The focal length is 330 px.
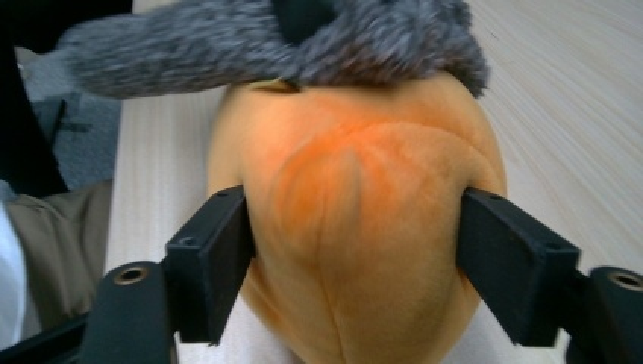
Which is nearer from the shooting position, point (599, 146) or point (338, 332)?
point (338, 332)

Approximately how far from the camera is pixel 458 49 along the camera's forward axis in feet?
0.32

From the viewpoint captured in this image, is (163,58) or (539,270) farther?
(163,58)

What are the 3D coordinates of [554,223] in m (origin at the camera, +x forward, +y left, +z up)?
(0.195, -0.139, -0.025)

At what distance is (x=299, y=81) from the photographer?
0.288 feet

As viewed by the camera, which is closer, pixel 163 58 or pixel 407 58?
pixel 407 58

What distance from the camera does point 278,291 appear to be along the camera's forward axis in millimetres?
90

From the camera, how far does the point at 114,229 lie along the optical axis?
0.602ft

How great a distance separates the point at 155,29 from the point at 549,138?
0.26 m

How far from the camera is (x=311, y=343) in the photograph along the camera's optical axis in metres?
0.09

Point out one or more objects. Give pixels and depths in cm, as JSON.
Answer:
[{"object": "round orange plush fruit", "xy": [357, 228], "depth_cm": 7.7}]

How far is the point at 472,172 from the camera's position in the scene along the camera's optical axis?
0.299ft

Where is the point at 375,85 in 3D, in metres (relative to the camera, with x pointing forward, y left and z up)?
(0.087, -0.014, 0.025)

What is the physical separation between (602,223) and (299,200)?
212mm

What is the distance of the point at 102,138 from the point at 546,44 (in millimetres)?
1262

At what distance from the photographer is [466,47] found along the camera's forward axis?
104 mm

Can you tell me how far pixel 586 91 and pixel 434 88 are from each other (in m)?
0.27

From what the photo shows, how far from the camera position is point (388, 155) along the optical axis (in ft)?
0.26
